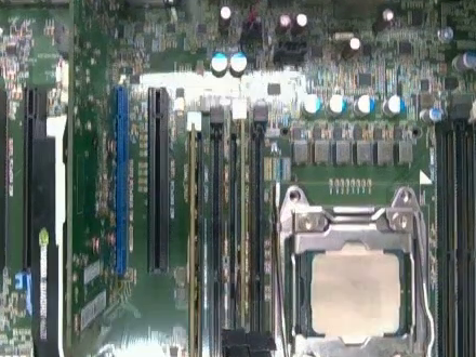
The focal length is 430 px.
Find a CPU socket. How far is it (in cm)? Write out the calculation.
Position in the image: (351, 289)
Endpoints: (274, 287), (427, 290)
Size in the image = √((427 − 274)² + (290 − 287)²) = 153 px
Physical size ≈ 7.7 cm
Depth = focal length × physical size ÷ size in the image = 430 × 7.7 ÷ 153 = 21.6 cm
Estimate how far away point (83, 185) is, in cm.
15.5
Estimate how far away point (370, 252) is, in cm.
20.8
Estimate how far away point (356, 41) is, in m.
0.204
